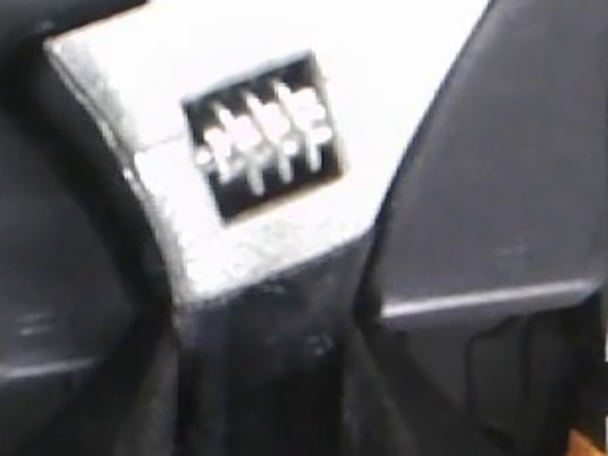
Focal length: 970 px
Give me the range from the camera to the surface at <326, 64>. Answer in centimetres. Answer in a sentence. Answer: The surface at <326, 64> has a depth from the camera of 11.8cm.
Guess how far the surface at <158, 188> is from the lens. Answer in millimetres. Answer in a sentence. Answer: From where the picture was taken, the surface at <158, 188> is about 114mm away.
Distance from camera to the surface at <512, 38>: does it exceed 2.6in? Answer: Yes
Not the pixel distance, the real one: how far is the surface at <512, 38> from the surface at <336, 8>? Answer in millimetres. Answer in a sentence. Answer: In the real scene, the surface at <512, 38> and the surface at <336, 8> are separated by 26mm, point to point.
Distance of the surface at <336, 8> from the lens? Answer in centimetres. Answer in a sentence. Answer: The estimated depth of the surface at <336, 8> from the camera is 11.7cm.
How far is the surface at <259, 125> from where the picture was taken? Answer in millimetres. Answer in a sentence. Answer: The z-distance from the camera to the surface at <259, 125> is 116mm.
